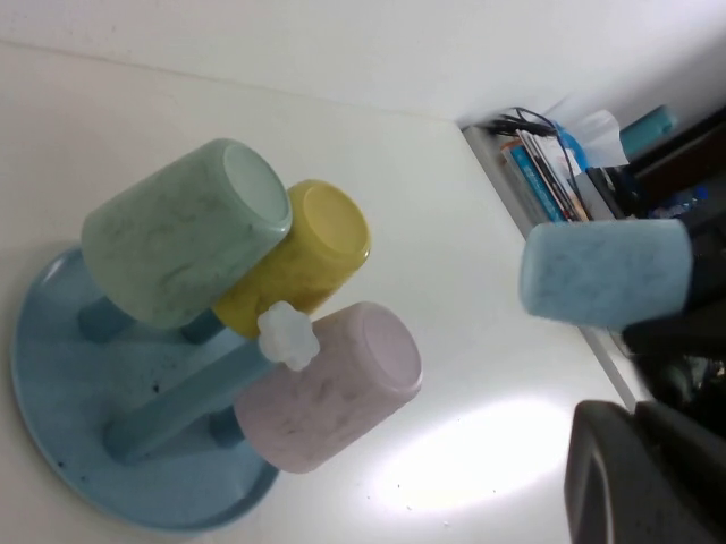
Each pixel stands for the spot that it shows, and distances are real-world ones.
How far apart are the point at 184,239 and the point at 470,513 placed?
0.395 m

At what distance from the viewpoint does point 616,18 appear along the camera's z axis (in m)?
0.986

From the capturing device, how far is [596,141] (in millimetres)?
1387

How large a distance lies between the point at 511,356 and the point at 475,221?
0.779 ft

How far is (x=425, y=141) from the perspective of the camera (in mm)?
1009

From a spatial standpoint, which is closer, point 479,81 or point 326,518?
point 326,518

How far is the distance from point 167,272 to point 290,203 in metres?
0.072

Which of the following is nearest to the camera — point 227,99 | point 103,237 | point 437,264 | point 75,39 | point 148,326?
point 103,237

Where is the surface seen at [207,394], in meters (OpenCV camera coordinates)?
(-0.075, 0.057, 0.341)

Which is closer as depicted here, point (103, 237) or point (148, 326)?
point (103, 237)

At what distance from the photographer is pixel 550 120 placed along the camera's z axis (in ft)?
4.339

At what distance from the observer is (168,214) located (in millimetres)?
318

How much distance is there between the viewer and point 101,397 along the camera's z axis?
15.37 inches

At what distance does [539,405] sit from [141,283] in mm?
595

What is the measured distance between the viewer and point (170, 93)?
607 mm

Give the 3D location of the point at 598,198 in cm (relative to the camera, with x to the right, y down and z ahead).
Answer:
(44.3, -15.2, 127.3)

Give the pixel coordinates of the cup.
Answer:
(607, 273)

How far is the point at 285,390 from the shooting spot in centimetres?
35.9
